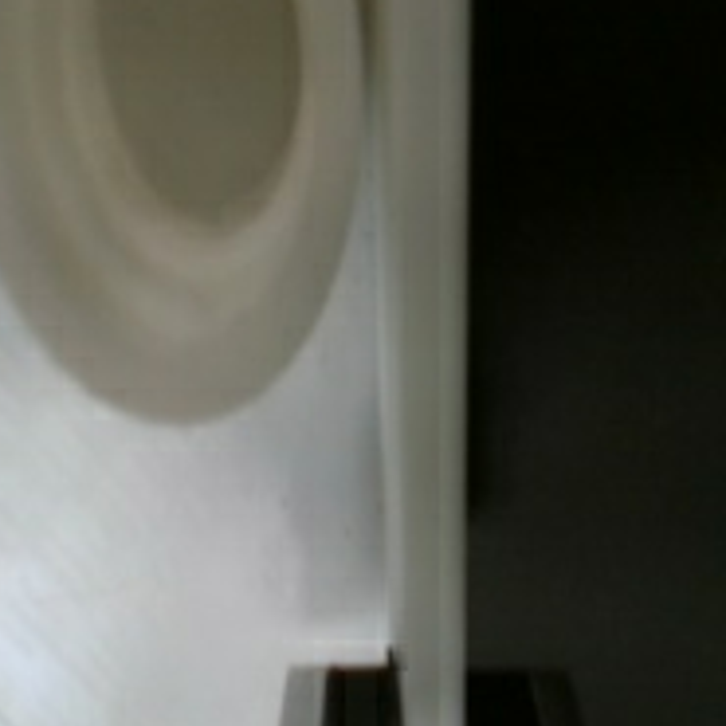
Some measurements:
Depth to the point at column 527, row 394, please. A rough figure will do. 11 cm
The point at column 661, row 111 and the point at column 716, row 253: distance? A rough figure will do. 2 cm
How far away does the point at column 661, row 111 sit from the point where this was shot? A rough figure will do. 10 cm
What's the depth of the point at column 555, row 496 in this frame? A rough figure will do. 11 cm
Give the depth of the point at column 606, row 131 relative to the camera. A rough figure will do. 10 cm
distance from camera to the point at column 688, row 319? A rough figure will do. 11 cm
